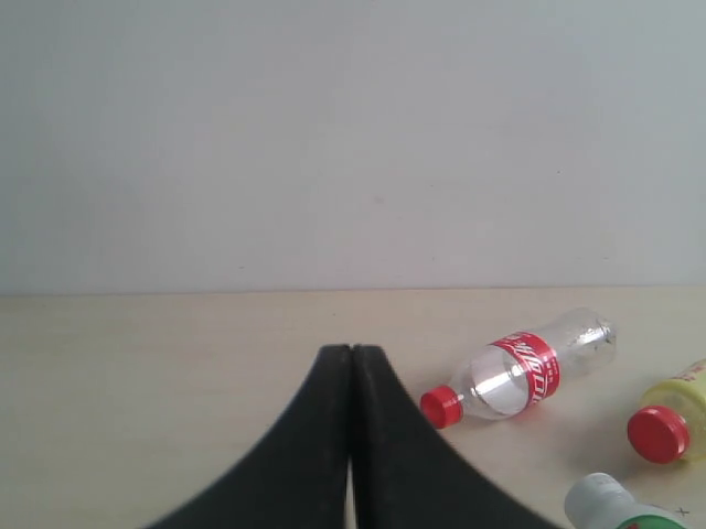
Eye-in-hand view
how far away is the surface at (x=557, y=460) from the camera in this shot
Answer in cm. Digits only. 43.4
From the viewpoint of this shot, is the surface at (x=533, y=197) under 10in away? Nope.
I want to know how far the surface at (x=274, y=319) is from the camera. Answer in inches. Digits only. 24.4
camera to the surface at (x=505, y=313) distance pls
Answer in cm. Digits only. 66.2
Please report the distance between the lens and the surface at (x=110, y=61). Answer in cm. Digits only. 55.1
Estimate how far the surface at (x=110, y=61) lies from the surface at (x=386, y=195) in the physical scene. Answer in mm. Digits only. 327
